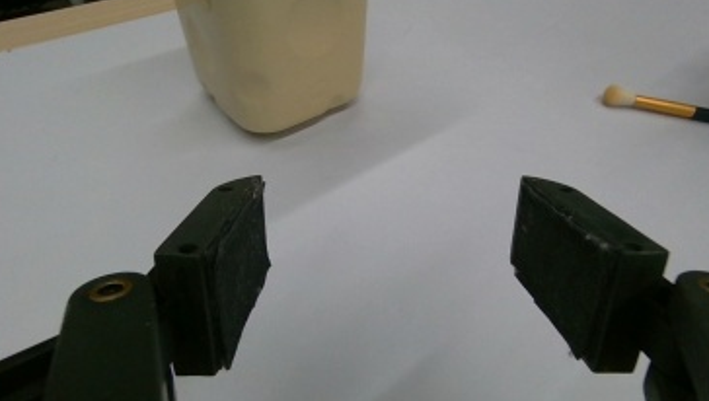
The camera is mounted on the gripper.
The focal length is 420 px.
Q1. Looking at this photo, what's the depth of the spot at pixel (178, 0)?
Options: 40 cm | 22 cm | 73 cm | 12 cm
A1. 22 cm

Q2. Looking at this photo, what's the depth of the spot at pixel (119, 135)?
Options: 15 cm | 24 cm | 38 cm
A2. 24 cm

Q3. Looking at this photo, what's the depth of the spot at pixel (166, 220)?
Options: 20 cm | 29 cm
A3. 20 cm

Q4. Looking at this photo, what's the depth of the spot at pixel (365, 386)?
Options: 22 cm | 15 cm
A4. 15 cm

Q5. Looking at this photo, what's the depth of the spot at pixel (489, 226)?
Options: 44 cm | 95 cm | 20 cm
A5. 20 cm

